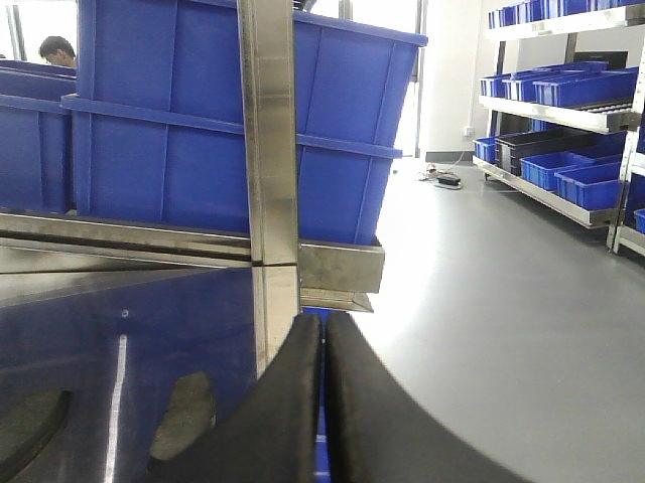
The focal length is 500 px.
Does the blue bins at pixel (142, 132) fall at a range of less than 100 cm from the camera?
yes
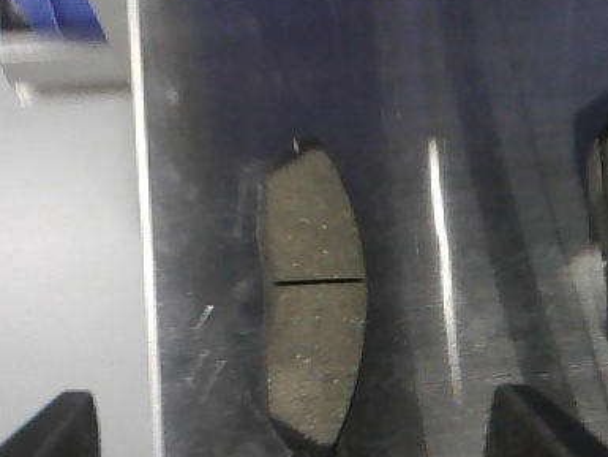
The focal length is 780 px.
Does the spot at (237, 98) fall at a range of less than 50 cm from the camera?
yes
